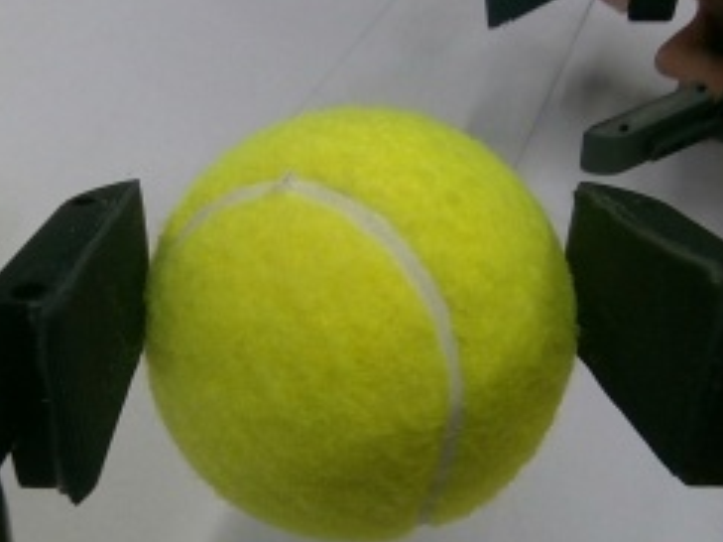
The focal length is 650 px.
How far is the spot at (659,251) from the yellow tennis ball at (355,317) (cm)?
Answer: 4.2 centimeters
Report the point-to-point distance between the spot at (343,174) and the spot at (685,469). Answer in cm.
Answer: 5.9 centimeters
Is the yellow tennis ball at (355,317) nearer than 10 centimeters to the camera or not? (yes/no)
Answer: yes
